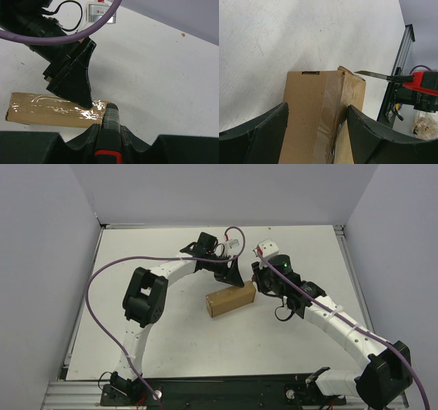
**Question:** quick check: the red-and-black utility knife at pixel <398, 78> left or right of the tool tip
(A) left (B) right
**Answer:** B

**Question:** How far from the tips of my gripper is the express box at pixel <315, 126> (centimeters)?
**Answer:** 1.9 cm

**Question:** By how much should the gripper move forward to bring its tips level with the red-and-black utility knife at pixel <398, 78>?
(A) 2.5 cm (B) 1.2 cm
**Answer:** B

